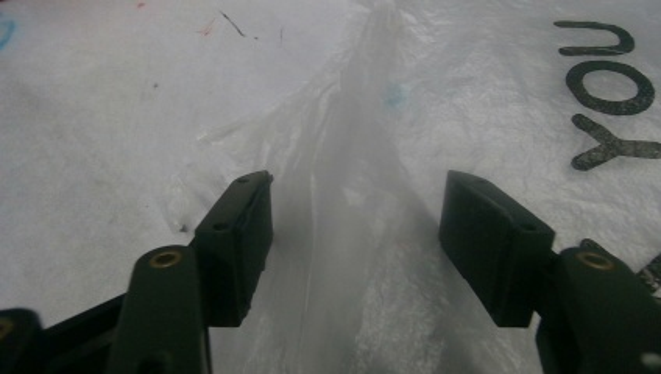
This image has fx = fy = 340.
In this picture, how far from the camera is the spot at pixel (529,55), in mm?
135mm
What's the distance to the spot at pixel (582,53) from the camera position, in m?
0.134m
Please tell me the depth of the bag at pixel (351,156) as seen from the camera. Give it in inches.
4.7in
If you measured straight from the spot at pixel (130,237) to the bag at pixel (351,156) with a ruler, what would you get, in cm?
7.8cm
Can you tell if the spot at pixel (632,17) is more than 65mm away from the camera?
Yes
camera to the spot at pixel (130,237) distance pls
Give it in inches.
4.4in
